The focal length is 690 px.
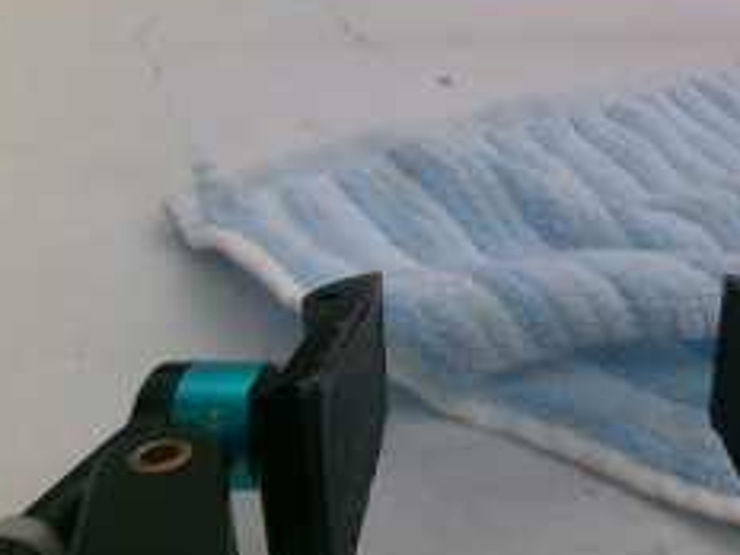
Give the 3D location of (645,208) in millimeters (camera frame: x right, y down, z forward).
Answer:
(78, -19, 186)

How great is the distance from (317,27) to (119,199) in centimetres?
11.7

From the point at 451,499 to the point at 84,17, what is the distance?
20.1 cm

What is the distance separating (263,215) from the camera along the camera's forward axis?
0.17m

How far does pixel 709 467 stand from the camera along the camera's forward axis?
5.29 inches

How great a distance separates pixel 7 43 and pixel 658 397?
0.21 m

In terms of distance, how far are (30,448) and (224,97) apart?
4.87 inches

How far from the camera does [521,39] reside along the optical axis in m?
0.28

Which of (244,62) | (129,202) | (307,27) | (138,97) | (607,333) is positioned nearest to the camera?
(607,333)

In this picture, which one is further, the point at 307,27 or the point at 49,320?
the point at 307,27

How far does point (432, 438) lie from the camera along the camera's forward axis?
139 mm

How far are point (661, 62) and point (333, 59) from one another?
5.72 inches

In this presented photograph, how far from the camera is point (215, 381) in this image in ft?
0.26

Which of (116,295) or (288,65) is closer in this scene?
(116,295)

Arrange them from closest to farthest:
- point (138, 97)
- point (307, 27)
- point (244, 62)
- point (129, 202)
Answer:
point (129, 202), point (138, 97), point (244, 62), point (307, 27)

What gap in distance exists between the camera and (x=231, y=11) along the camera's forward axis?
10.31 inches

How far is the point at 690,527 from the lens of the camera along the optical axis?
0.422 ft

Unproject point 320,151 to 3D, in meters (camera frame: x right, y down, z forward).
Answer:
(-0.013, -0.036, 0.204)

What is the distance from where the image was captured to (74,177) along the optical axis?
0.608 ft

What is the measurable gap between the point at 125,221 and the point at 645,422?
129mm

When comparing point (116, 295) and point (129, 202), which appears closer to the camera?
point (116, 295)

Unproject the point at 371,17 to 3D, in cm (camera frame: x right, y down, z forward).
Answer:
(0.2, -10.1, 27.5)

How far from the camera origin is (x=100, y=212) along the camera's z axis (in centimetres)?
17.7
